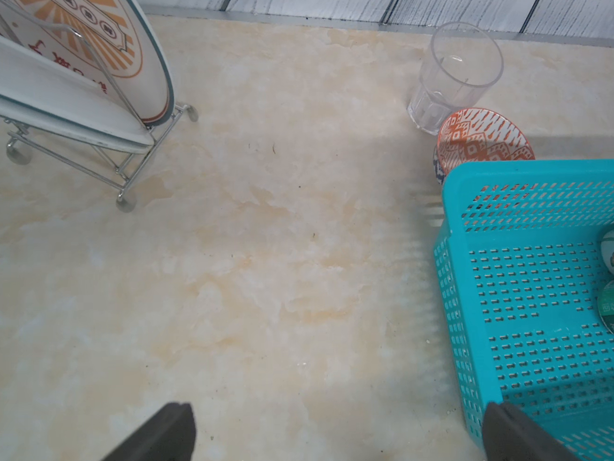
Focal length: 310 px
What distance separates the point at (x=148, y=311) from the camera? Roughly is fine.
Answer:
It's roughly 30 cm from the lens.
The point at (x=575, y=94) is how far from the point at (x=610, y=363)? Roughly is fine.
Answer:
Estimated: 36 cm.
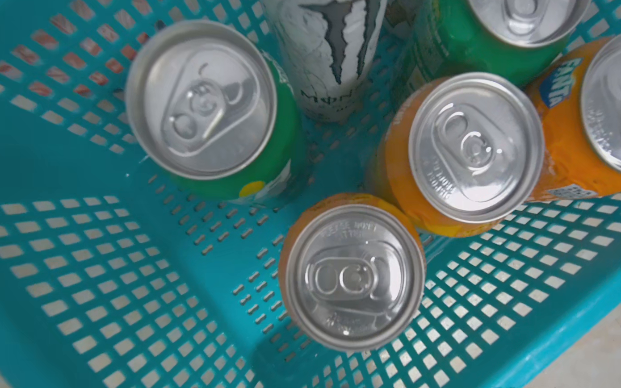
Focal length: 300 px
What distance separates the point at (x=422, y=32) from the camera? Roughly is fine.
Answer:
It's roughly 14 cm from the lens.
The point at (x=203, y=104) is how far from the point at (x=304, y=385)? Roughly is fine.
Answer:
Estimated: 19 cm.
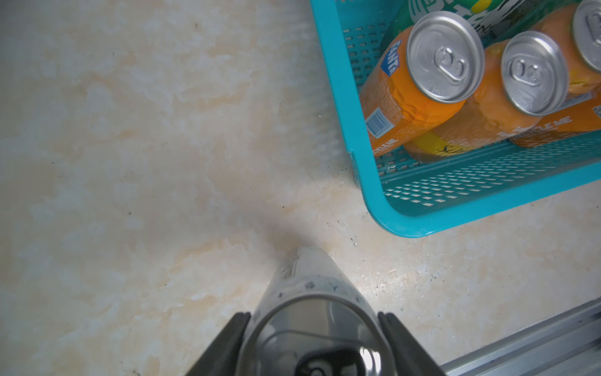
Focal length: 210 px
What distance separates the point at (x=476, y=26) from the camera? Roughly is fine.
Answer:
It's roughly 17 cm from the lens.
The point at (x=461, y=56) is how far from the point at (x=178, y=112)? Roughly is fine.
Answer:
Estimated: 25 cm.
